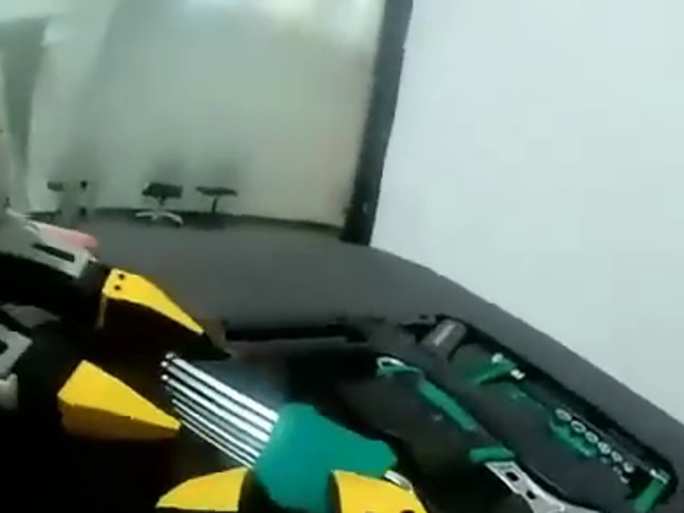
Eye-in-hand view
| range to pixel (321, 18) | 28.0 in |
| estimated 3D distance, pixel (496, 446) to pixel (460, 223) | 21.3 in |
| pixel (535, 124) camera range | 20.6 in |
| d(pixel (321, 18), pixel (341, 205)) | 17.7 in |
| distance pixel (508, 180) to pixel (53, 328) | 24.7 in |
